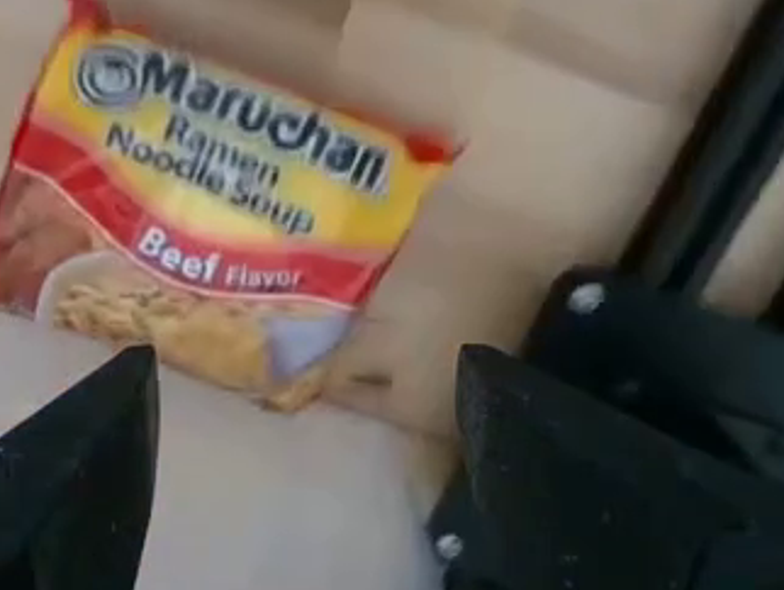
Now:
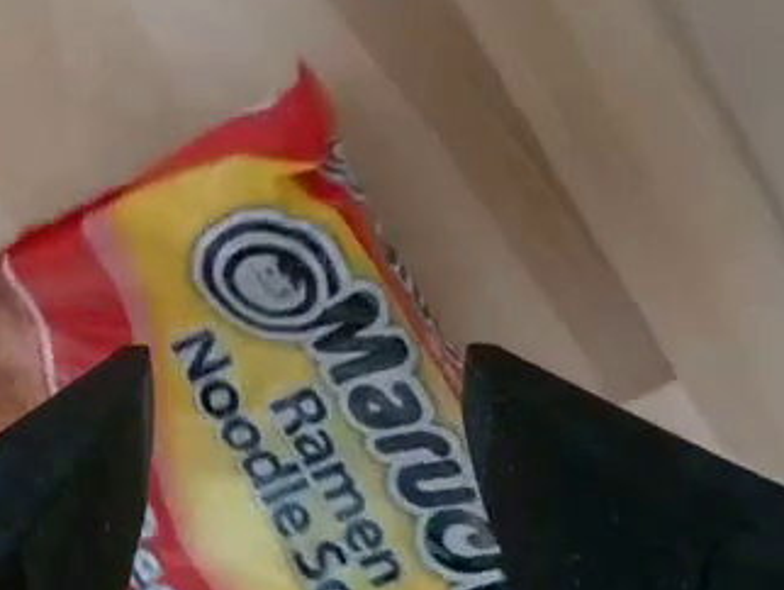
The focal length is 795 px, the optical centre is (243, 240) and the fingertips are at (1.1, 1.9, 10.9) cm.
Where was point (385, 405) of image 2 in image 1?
[203, 94]
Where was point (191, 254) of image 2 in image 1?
[76, 92]
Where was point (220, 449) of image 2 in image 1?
[161, 175]
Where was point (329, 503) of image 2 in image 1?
[224, 162]
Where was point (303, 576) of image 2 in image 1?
[241, 205]
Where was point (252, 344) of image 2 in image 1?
[133, 114]
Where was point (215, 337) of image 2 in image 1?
[118, 124]
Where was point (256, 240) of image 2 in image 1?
[90, 61]
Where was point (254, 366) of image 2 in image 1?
[143, 124]
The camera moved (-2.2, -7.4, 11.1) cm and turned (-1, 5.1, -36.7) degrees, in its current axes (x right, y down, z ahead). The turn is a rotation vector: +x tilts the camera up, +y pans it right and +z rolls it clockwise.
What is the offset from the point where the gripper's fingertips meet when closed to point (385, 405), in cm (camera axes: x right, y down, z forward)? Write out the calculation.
Match in image 1: (203, 94)
Lens distortion: small
Without the rotation = (203, 94) rotated by (1, -5.1, 36.7) degrees = (237, 63)
Disparity in y = 63 − 405 = -342 px
Pixels from centre = 63 − 240 = -177 px
Depth = (focal length × move down − pixels from centre × move ahead) / disparity = (795 × (-7.4) − (-177) × 11.1) / (-342) = (-5883 − (-1964.7)) / (-342) = -3918.3 / (-342) = 11.5 cm
Right of the camera = (x − centre x) × depth / focal length = (385 − 243) × 11.5 / 795 = 2.1 cm
Down from the camera = (y − centre y) × depth / focal length = (405 − 240) × 11.5 / 795 = 2.4 cm
From the fingertips = (right, down, depth) − fingertips = (2.1, 2.4, 11.5) − (1.1, 1.9, 10.9) = (1.0, 0.5, 0.6) cm
Would closing now pinch that exact spot? yes
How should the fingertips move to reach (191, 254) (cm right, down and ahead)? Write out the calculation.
Match in image 1: (76, 92)
Lens distortion: small
Without the rotation = (76, 92) rotated by (1, -5.1, 36.7) degrees = (134, -18)
Disparity in y = -18 − 254 = -272 px
Pixels from centre = -18 − 240 = -258 px
Depth = (focal length × move down − pixels from centre × move ahead) / disparity = (795 × (-7.4) − (-258) × 11.1) / (-272) = (-5883 − (-2863.8)) / (-272) = -3019.2 / (-272) = 11.1 cm
Right of the camera = (x − centre x) × depth / focal length = (191 − 243) × 11.1 / 795 = -0.7 cm
Down from the camera = (y − centre y) × depth / focal length = (254 − 240) × 11.1 / 795 = 0.2 cm
From the fingertips = (right, down, depth) − fingertips = (-0.7, 0.2, 11.1) − (1.1, 1.9, 10.9) = (-1.8, -1.7, 0.2) cm
Would closing now pinch that exact spot? maybe
